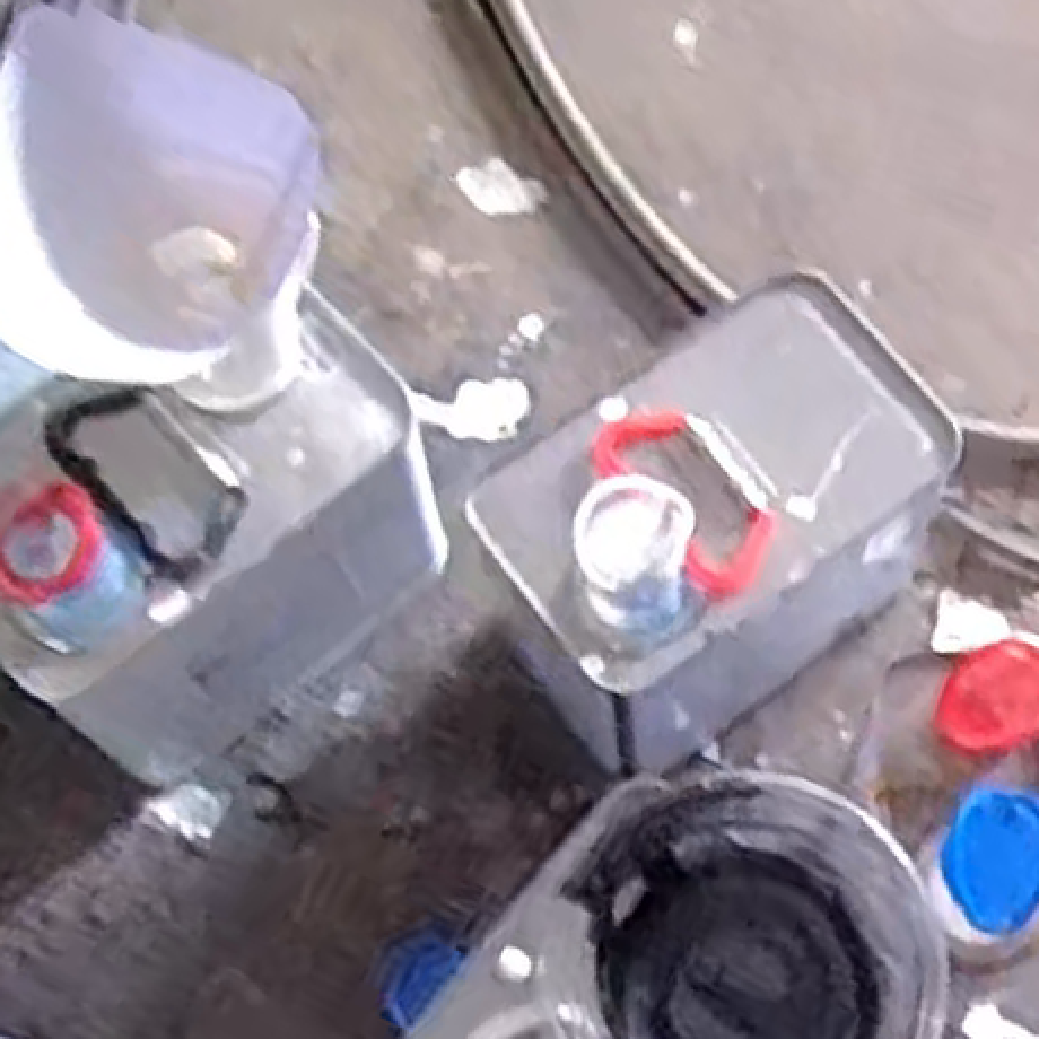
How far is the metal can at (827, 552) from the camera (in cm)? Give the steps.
Edges: (525, 662), (918, 377)
Real size ~ 20.0 cm
Apparent size = sqrt((918 - 525)**2 + (662 - 377)**2) = 485 px
Focal length ~ 1710 px
Depth = focal length * real size / apparent size = 1710 * 20.0 / 485 = 70.5 cm
